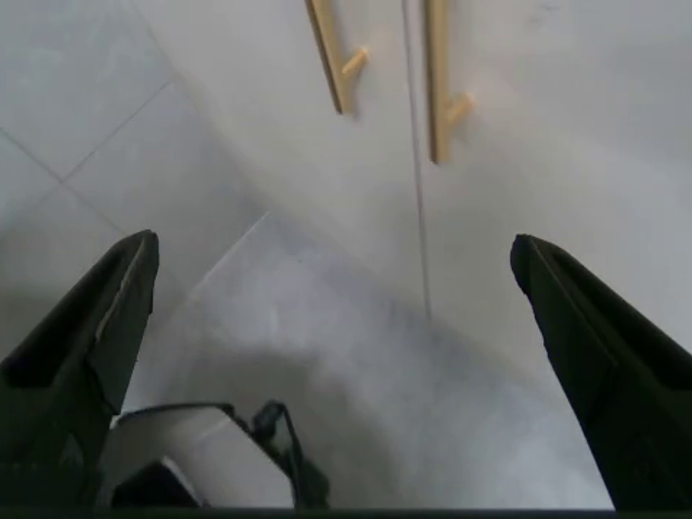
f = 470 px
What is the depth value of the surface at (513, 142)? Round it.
25cm
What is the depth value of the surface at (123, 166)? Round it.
64cm
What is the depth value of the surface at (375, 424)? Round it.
78cm
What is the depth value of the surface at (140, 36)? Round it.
55cm
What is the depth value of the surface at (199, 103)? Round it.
60cm
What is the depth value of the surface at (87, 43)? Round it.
52cm
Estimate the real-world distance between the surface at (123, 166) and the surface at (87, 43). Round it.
17cm
